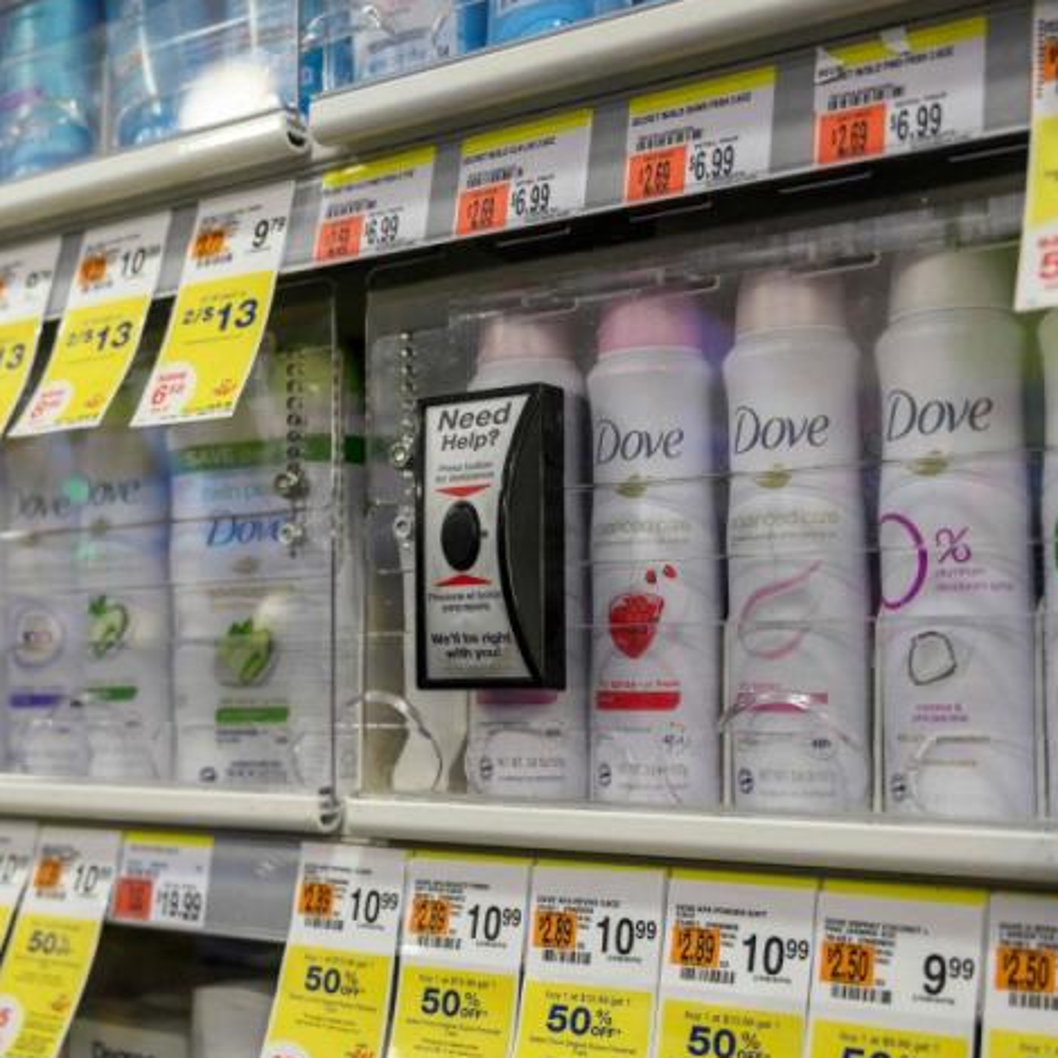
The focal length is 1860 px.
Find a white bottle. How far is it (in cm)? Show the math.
Location: (955, 542)
Opposite edges: (950, 253), (959, 817)
Apparent size = √((959 - 950)² + (817 - 253)²) = 564 px
Actual size ≈ 17.1 cm
Distance = focal length × actual size / apparent size = 1860 × 17.1 / 564 = 56.4 cm
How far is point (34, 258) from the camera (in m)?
0.771
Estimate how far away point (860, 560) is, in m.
0.586
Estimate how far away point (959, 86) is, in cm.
55.2
